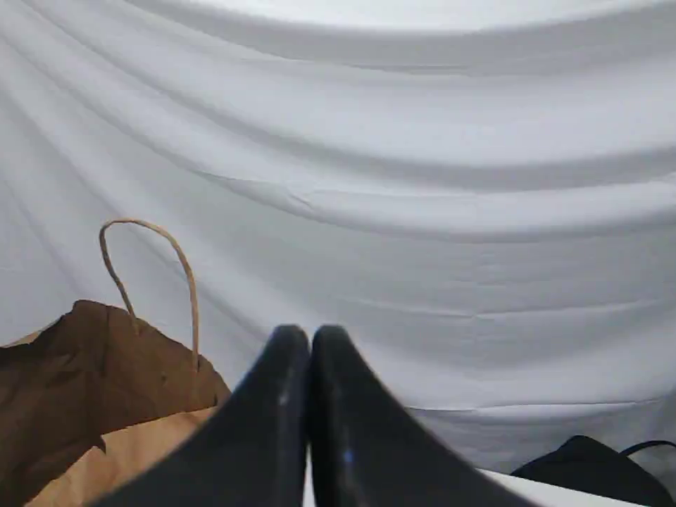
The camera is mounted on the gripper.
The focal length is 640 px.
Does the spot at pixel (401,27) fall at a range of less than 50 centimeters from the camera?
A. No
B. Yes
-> A
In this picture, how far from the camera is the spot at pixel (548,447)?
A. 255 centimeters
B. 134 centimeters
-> B
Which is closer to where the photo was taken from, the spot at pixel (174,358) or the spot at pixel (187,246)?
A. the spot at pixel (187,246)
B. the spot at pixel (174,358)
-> B
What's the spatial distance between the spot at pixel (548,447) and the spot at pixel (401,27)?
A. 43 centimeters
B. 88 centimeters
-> B
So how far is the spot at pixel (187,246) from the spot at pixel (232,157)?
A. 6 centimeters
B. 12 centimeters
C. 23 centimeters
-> C
